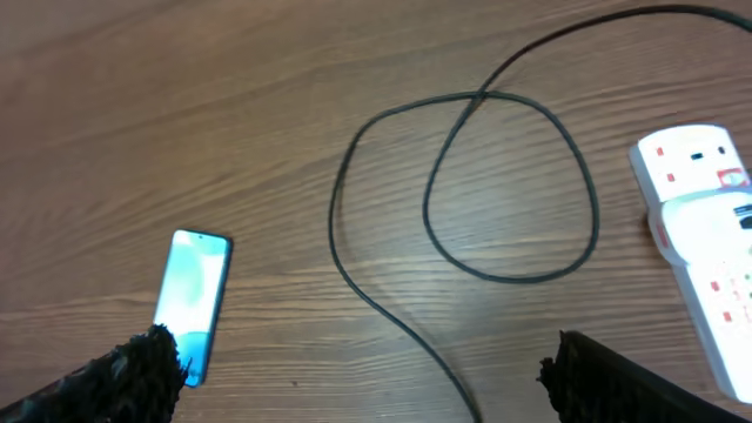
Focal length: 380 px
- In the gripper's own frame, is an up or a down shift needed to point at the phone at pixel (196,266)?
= down
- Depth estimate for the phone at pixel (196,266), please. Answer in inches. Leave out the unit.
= 16.3
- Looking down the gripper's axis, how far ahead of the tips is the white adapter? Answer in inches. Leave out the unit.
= 8.2
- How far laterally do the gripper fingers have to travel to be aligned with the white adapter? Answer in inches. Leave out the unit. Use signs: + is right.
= 9.8
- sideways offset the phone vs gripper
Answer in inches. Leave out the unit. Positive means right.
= -7.6
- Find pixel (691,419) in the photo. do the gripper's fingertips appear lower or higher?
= higher
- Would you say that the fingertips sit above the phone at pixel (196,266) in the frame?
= no
